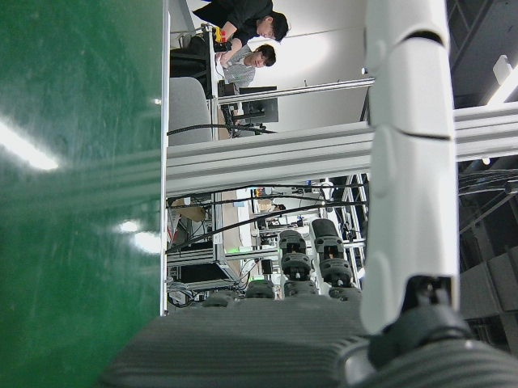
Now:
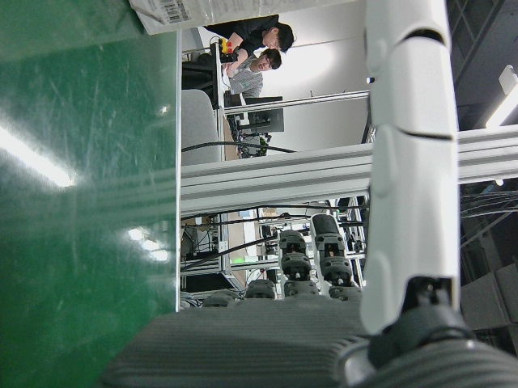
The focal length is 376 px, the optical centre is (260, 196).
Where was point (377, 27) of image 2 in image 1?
on the gripper
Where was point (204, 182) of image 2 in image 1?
[195, 161]
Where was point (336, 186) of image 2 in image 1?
[331, 164]
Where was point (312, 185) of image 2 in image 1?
[306, 164]
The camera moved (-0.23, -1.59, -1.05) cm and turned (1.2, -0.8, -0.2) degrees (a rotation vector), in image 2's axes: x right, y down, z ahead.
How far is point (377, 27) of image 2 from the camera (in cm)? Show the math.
Match in image 1: it moves with the camera, so can't triangulate
Estimated depth ≈ 8.1 cm
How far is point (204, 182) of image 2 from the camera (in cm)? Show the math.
Match in image 1: (195, 161)
Lens distortion: small
Corrected for the turn = (195, 161) rotated by (-1.2, 0.8, 0.2) degrees = (201, 169)
Disparity in y = 169 - 182 = -13 px
Pixels from centre = 169 - 196 = -27 px
Depth = (focal length * move down - pixels from centre * move ahead) / disparity = (376 * (-1.59) - (-27) * (-1.05)) / (-13) = (-597.84 - 28.35) / (-13) = -626.19 / (-13) = 48.2 cm
